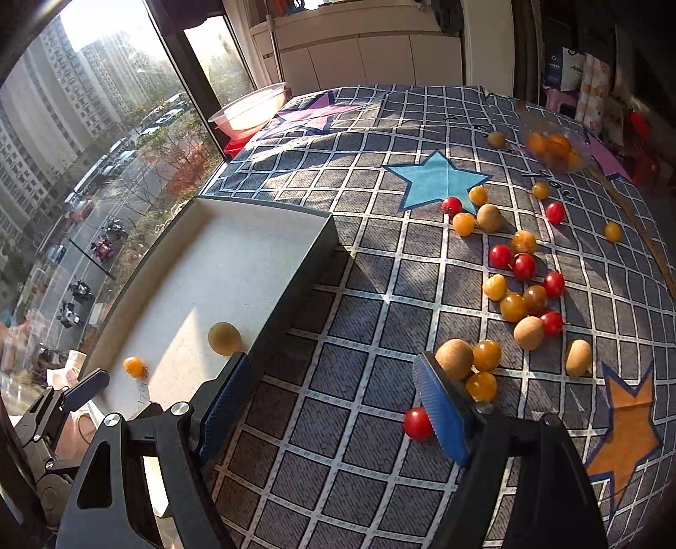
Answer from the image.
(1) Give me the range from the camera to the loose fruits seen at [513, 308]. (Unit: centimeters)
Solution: approx. 15.3 cm
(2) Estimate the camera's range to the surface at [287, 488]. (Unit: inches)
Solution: approx. 5.5 in
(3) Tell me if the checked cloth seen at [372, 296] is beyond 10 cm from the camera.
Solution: yes
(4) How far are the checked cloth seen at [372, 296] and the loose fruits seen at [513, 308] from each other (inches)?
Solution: approx. 4.4 in
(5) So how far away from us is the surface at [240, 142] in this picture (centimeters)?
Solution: approx. 98.6 cm
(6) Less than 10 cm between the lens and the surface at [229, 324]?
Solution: no
